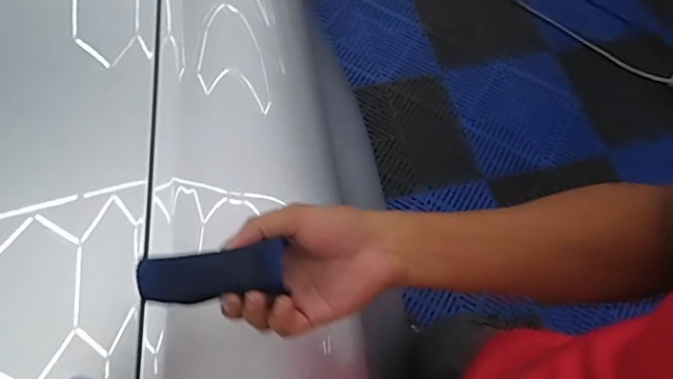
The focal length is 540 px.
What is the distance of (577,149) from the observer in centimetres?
164.2

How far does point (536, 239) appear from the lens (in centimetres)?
39.8

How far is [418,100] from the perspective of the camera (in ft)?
5.62

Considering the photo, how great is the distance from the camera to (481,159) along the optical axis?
5.422 ft

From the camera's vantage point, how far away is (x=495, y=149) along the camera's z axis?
5.461ft

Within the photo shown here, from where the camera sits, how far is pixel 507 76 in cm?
178.8

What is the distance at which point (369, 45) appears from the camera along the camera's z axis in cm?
181.8

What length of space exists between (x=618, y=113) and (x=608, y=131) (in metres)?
0.06

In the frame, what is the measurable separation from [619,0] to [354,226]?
1921mm

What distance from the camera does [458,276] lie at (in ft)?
1.31

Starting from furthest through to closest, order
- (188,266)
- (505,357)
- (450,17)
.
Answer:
1. (450,17)
2. (505,357)
3. (188,266)

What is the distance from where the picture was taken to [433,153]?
163.8 cm

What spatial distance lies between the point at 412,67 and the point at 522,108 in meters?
0.38

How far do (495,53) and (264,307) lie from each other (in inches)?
65.96

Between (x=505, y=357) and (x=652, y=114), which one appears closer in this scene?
(x=505, y=357)

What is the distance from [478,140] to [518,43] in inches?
16.86

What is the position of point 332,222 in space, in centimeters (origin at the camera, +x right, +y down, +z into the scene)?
(-0.3, 2.3, 37.6)

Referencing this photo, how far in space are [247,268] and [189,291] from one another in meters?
0.04

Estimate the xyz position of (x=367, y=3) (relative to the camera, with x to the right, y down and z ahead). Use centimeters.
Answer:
(10.9, -65.6, 188.6)

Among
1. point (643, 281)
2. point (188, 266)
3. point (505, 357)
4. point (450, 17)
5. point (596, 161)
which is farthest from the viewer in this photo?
point (450, 17)

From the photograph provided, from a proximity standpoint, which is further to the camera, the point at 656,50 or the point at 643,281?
the point at 656,50

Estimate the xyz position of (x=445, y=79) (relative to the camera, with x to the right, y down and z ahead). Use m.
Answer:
(0.360, -0.363, 1.766)

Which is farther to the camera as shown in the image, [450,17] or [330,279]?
[450,17]
